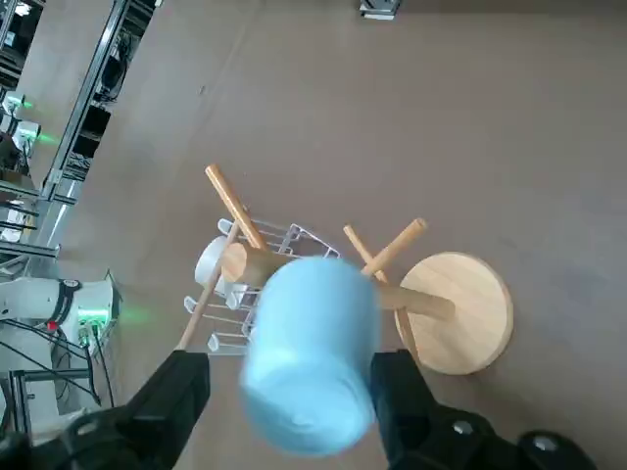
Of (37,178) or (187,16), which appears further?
(37,178)

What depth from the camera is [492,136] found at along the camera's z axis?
1.609 ft

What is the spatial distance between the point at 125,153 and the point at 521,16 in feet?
4.198

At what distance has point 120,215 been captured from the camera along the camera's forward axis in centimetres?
125.6

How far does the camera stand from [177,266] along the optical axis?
3.100 feet

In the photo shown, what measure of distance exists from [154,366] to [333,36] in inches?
33.41

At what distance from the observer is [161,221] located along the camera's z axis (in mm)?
1053

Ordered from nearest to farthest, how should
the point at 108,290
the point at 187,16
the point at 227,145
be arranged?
the point at 227,145, the point at 108,290, the point at 187,16

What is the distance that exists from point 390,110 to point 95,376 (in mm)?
1112

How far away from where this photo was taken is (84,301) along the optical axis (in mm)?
1086

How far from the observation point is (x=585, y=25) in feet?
1.460

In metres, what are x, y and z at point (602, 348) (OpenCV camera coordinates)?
(0.284, 0.109, 0.373)

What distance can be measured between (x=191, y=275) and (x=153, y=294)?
0.182 metres

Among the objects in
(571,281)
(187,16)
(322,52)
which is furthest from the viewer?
(187,16)

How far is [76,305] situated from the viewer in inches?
42.24

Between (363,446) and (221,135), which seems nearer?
(363,446)

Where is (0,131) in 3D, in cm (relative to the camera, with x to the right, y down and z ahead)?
(-233.8, -79.5, 278.2)

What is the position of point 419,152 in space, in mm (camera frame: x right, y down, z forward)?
(152, -128, 558)

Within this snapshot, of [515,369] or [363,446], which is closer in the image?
[515,369]

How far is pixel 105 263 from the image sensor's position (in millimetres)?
1260

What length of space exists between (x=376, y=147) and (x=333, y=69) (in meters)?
0.216

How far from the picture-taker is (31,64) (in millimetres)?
3175

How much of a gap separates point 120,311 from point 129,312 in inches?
2.71
